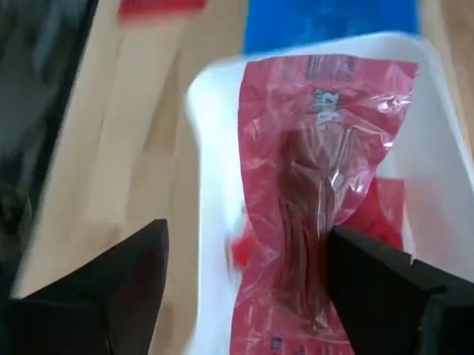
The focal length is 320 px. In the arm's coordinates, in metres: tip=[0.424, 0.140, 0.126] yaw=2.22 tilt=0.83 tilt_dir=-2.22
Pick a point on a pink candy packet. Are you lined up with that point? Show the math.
Pink candy packet: at (319, 169)
Where the gripper would land if lowered vertically: (247, 232)
Offset right in the image ~ 0.026 m
Offset up in the image ~ 0.016 m
Image right, in the arm's axes = (cos(yaw), sin(yaw)) = (cos(2.22), sin(2.22)) = (-0.605, 0.797)
Image up, in the arm's axes = (-sin(yaw), cos(yaw)) = (-0.797, -0.605)
Move = offset right * image right + offset up * image up = 0.026 * (-0.605, 0.797) + 0.016 * (-0.797, -0.605) = (-0.028, 0.011) m
New position = tip + move = (0.424, 0.140) + (-0.028, 0.011) = (0.396, 0.151) m
Distance to move = sqrt((-0.028)**2 + 0.011**2) = 0.030 m
Lined up (within 0.02 m)? 0.030 >= 0.02, so no
